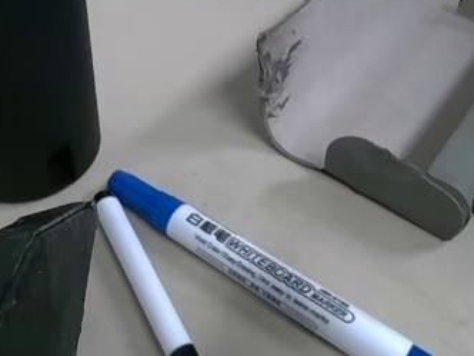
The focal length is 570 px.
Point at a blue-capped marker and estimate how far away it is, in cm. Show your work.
Position in the image: (359, 335)
Edge pixels: (257, 293), (279, 260)
Size in the image = sqrt((279 - 257)**2 + (293 - 260)**2) = 40 px
Physical size ~ 1.2 cm
Distance = focal length * physical size / size in the image = 570 * 1.2 / 40 = 17.1 cm
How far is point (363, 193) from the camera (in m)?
0.203
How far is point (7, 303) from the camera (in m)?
0.066
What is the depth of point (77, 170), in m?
0.202
